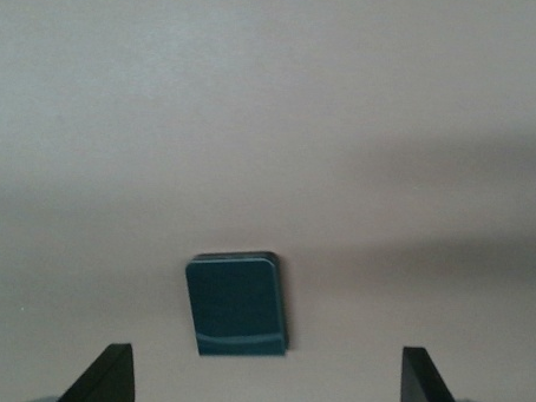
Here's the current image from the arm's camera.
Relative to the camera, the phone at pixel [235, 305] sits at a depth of 35.6 cm.
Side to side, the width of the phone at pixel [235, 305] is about 7.5 cm.
